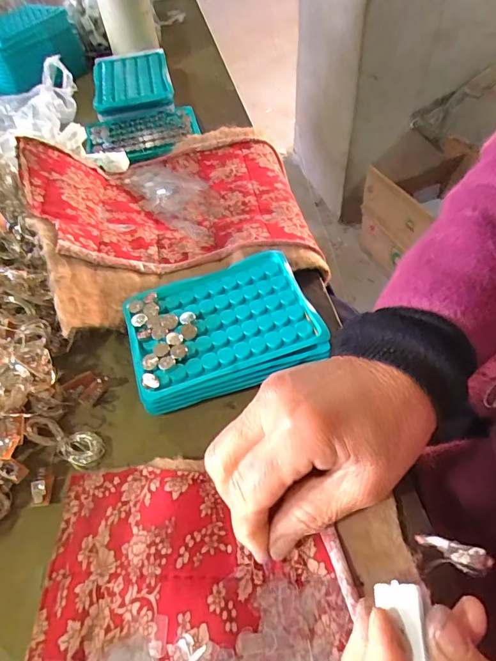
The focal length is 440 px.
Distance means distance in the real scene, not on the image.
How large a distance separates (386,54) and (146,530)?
1.18m

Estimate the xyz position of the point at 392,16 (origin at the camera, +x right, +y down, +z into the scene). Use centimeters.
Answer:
(32.6, -70.7, 98.5)

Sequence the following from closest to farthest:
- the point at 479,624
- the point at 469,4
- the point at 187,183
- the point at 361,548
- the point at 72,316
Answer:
the point at 479,624
the point at 361,548
the point at 72,316
the point at 187,183
the point at 469,4

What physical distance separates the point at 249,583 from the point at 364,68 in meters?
1.16

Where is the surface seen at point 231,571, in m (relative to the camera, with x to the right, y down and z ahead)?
(-0.009, 0.129, 0.233)

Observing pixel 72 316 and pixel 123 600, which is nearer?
pixel 123 600

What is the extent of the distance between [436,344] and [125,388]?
21.2 centimetres

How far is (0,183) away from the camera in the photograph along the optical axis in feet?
1.32

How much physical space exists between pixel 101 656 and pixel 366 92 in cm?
124.6

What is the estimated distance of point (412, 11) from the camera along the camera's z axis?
1002mm

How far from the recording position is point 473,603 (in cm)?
18.4

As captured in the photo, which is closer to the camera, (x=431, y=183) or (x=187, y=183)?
(x=187, y=183)

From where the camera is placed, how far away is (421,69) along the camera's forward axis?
111.1 centimetres

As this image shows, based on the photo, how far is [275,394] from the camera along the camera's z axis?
8.51 inches

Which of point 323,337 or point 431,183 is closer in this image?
point 323,337

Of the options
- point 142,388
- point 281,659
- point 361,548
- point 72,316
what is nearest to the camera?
point 281,659

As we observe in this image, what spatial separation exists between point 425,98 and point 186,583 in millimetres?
1293

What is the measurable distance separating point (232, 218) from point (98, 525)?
0.907ft

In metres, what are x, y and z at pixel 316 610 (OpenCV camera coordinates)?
(0.035, 0.143, 0.223)

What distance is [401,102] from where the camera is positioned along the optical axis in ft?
3.75

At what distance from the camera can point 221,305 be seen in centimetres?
32.6

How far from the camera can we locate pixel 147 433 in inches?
11.62

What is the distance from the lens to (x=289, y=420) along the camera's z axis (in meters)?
0.20
